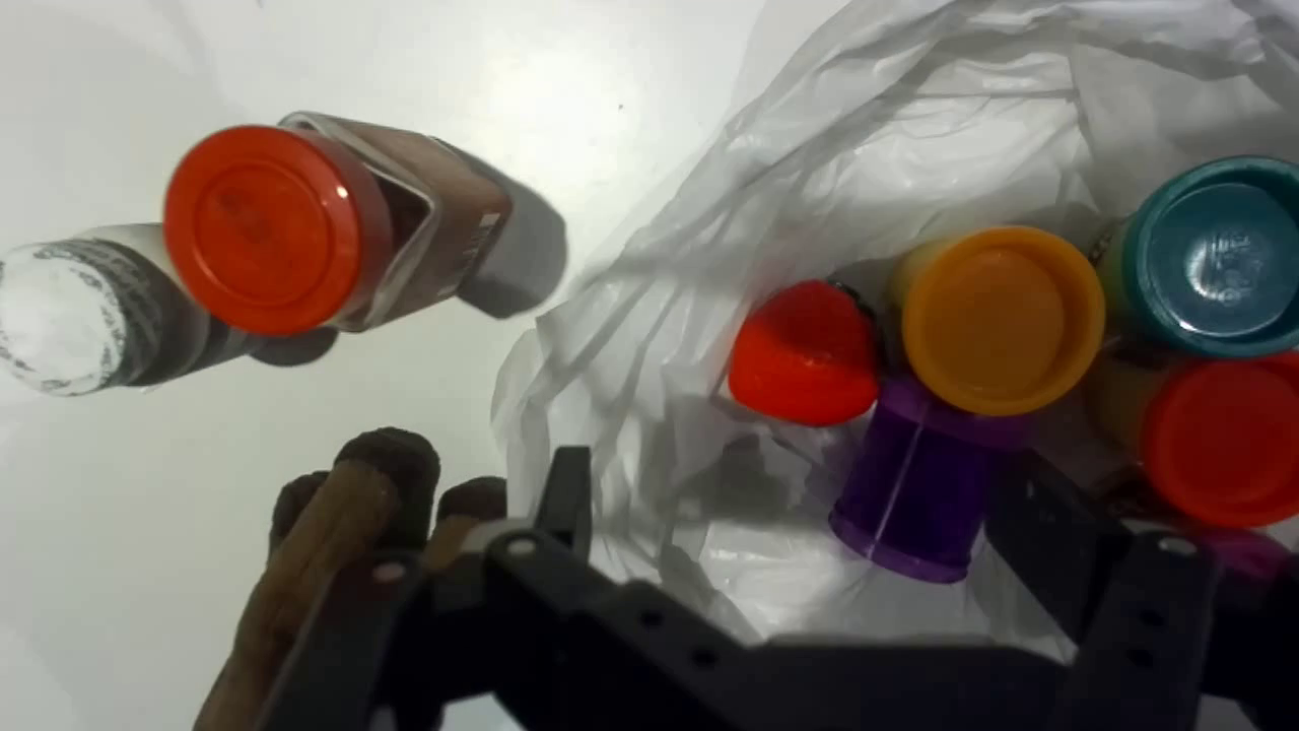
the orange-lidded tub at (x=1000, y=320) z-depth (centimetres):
20.3
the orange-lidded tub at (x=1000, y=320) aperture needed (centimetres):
5.3
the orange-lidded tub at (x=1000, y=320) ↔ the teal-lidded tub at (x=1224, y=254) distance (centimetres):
5.8
